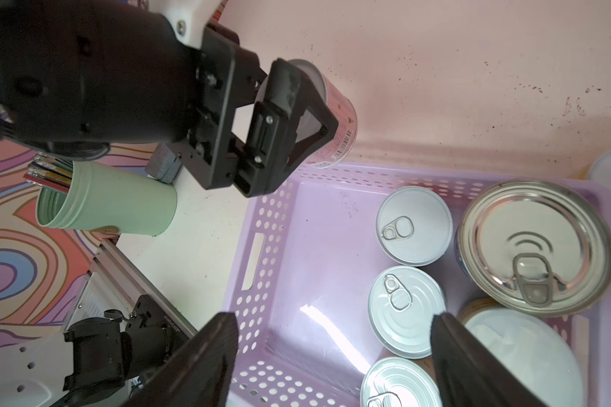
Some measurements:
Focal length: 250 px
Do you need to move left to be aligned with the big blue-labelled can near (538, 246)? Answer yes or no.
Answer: no
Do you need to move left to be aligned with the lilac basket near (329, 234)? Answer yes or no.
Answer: yes
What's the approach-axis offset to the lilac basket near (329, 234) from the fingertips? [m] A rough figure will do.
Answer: 0.22
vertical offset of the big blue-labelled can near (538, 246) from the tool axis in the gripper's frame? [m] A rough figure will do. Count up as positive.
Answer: -0.02
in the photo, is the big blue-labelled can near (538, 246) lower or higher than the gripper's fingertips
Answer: higher
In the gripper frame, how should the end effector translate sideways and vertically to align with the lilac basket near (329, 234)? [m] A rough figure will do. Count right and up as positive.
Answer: (-0.01, -0.12)
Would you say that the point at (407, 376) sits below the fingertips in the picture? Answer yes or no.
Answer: yes
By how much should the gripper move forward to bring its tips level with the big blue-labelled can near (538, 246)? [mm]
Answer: 74
